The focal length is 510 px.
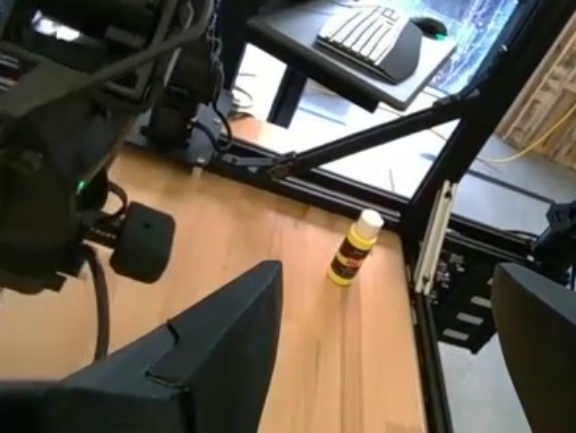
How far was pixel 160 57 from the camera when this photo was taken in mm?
277

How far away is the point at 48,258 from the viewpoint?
30.5cm

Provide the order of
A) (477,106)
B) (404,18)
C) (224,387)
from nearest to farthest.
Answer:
(224,387)
(477,106)
(404,18)

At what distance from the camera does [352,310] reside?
23.46 inches

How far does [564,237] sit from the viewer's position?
73.5cm

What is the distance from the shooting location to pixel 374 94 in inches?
37.63

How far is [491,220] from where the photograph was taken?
2689 millimetres

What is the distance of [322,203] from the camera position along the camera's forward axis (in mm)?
713

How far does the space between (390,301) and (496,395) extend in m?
1.355

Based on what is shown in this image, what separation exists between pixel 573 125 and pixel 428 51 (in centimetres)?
283.6

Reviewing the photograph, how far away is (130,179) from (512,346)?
587mm

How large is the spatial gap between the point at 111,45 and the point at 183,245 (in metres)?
0.334

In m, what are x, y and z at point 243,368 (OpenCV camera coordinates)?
(-0.006, 0.023, 0.080)

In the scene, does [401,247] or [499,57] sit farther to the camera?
[401,247]

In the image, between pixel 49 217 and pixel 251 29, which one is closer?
pixel 49 217

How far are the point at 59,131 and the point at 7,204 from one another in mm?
46

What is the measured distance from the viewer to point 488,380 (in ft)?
5.798

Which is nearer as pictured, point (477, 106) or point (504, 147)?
point (477, 106)

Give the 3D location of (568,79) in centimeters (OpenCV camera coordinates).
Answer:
(194.6, -94.4, 331.2)

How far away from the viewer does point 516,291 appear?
9.0 centimetres

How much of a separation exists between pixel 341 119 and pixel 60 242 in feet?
7.809

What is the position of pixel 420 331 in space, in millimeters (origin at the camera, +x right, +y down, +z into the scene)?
(161, 138, 609)

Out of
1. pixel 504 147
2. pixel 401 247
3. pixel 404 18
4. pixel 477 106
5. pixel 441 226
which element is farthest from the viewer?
pixel 504 147
